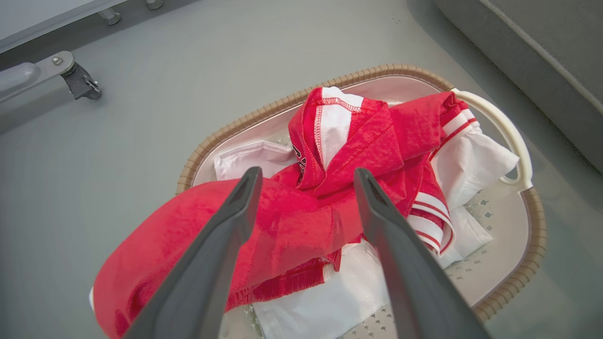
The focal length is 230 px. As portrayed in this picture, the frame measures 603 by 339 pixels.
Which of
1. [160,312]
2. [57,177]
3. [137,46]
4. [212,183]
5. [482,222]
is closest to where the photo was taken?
[160,312]

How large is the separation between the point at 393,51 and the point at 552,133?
0.315 m

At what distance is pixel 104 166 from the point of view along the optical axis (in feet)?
1.203

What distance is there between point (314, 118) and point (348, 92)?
5.9cm

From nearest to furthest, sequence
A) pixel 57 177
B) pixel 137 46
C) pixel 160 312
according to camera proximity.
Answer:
pixel 160 312
pixel 57 177
pixel 137 46

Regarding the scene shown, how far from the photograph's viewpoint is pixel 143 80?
1.391 ft

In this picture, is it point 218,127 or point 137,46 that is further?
point 137,46

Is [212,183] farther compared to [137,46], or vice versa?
[137,46]

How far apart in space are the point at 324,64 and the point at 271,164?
260mm

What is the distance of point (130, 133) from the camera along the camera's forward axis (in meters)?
0.387

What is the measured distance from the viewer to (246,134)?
232 millimetres

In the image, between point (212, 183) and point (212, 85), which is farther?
point (212, 85)

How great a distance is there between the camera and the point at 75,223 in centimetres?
33.7

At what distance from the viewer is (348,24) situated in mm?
471

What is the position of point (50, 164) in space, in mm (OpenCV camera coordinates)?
(-429, 4, 369)

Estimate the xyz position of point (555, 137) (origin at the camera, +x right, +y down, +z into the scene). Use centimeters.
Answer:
(44.0, -4.2, 38.0)

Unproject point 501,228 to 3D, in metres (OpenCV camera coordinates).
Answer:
(0.194, 0.065, 0.218)

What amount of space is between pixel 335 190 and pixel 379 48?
356 mm

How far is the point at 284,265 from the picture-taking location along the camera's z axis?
0.163 m

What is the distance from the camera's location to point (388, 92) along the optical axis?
260 millimetres

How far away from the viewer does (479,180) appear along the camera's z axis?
8.79 inches

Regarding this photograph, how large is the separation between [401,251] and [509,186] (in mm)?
220
